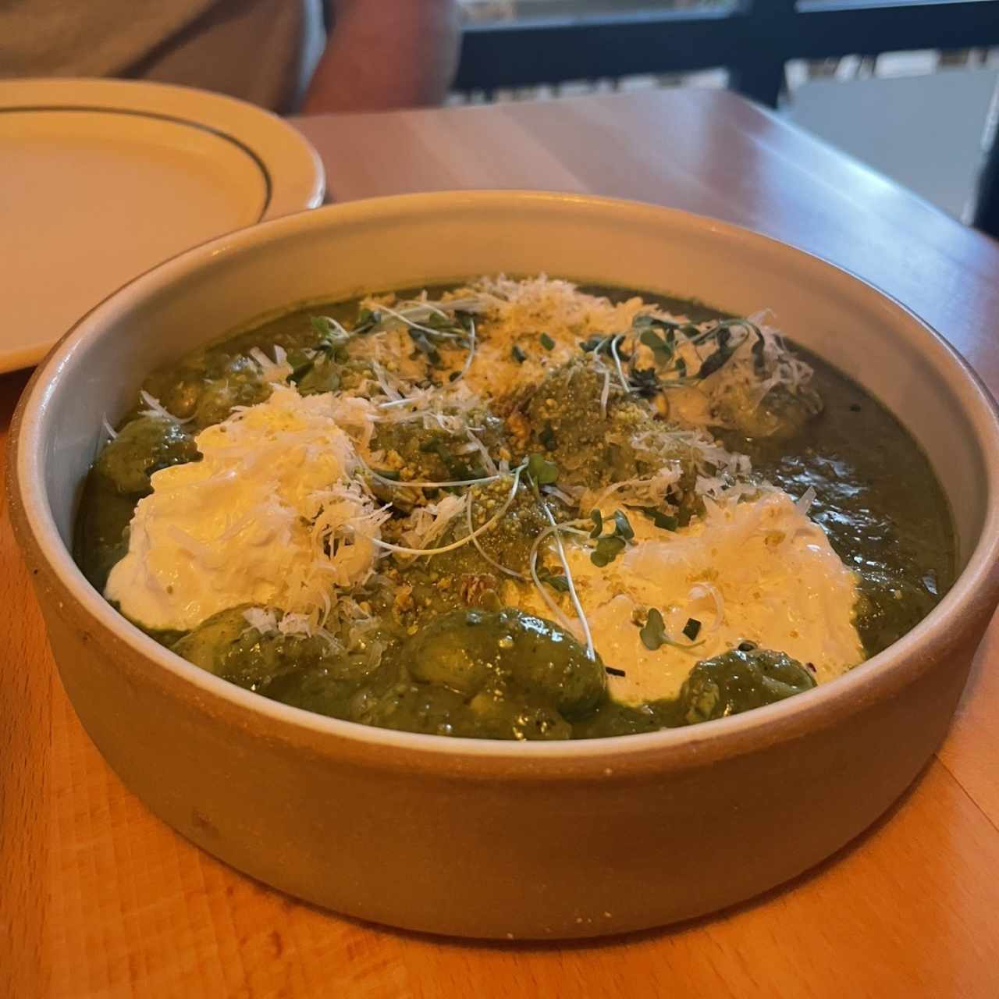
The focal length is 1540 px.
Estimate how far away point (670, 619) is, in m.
0.307
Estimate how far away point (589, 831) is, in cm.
24.9
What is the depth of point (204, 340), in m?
0.400
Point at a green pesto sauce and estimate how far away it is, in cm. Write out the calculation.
Pixel: (457, 588)
Opposite edges: (74, 539), (949, 563)
Apparent size = √((949 - 74)² + (563 - 539)²) = 875 px
True size ≈ 18.3 cm
Distance = focal length · true size / apparent size = 1540 · 18.3 / 875 = 32.2 cm
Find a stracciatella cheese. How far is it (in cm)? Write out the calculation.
Pixel: (721, 595)
Opposite edges: (587, 609), (853, 580)
Apparent size = √((853 - 587)² + (609 - 580)²) = 268 px
True size ≈ 5.4 cm
Distance = focal length · true size / apparent size = 1540 · 5.4 / 268 = 31.0 cm
